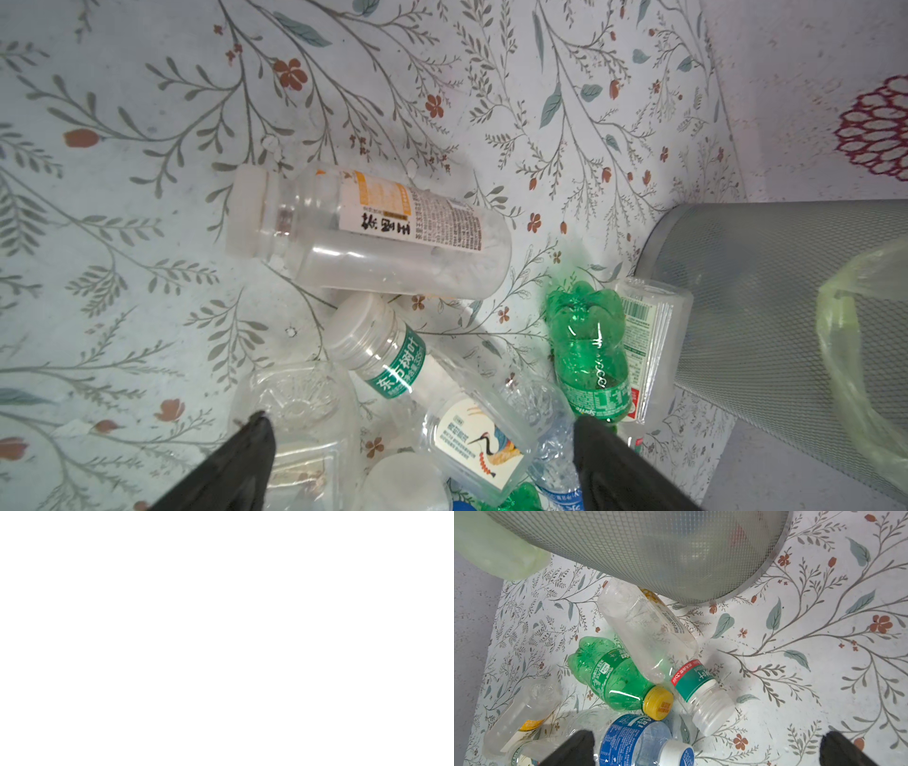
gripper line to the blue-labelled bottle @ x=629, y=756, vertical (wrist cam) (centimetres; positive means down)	12.8
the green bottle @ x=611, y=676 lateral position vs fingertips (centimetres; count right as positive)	-10.7
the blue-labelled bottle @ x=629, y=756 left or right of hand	left
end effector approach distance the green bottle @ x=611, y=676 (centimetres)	14.5
